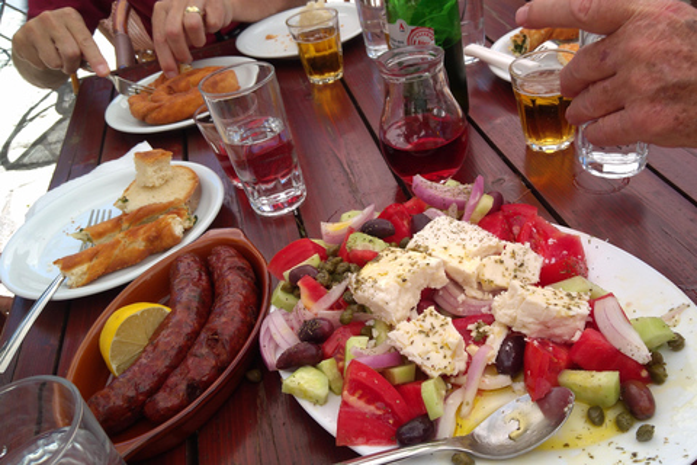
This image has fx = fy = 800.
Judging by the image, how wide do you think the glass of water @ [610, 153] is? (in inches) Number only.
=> 2.2
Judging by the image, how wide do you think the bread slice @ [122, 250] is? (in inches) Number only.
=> 1.0
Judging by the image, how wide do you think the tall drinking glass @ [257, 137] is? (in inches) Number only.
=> 2.2
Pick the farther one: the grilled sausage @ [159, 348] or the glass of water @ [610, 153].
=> glass of water
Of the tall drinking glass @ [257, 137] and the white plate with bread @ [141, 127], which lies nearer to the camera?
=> tall drinking glass
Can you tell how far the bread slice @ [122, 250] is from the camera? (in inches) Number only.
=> 25.8
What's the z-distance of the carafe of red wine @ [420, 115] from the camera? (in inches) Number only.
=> 25.2
